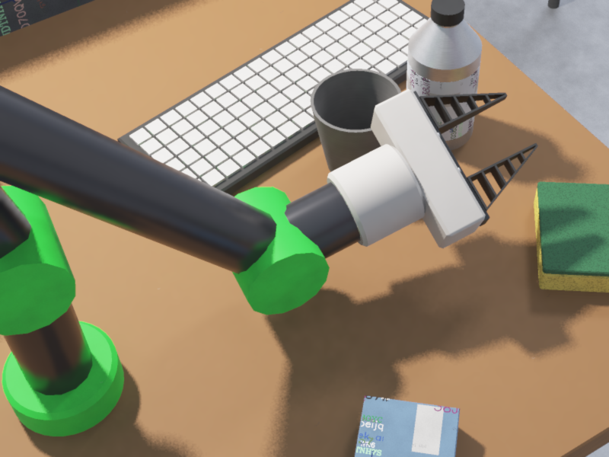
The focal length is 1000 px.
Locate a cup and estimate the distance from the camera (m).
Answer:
(349, 110), 0.975 m

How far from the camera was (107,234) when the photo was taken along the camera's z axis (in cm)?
94.0

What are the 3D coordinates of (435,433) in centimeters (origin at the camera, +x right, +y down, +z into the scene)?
(10.0, 15.6, 76.0)

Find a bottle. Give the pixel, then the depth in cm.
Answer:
(445,62), 90.3 cm

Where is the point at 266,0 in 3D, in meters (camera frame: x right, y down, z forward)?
(-0.043, -0.263, 1.152)

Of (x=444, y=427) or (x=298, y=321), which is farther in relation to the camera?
(x=298, y=321)

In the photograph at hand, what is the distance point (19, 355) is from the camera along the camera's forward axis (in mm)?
753

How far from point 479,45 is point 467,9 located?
163.6cm

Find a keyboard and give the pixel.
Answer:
[275,95]

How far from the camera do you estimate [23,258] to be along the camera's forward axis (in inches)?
25.88

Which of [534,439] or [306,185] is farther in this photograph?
[306,185]

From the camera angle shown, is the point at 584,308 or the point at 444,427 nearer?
the point at 444,427

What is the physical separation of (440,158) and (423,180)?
0.077ft

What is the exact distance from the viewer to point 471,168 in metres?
0.970

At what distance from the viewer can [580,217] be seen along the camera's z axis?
88.6cm

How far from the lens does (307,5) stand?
114.3 centimetres

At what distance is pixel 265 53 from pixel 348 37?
0.091 metres

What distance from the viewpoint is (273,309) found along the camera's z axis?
81.2 cm

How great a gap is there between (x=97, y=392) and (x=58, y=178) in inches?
9.04

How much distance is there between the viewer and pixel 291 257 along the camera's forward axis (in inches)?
30.43
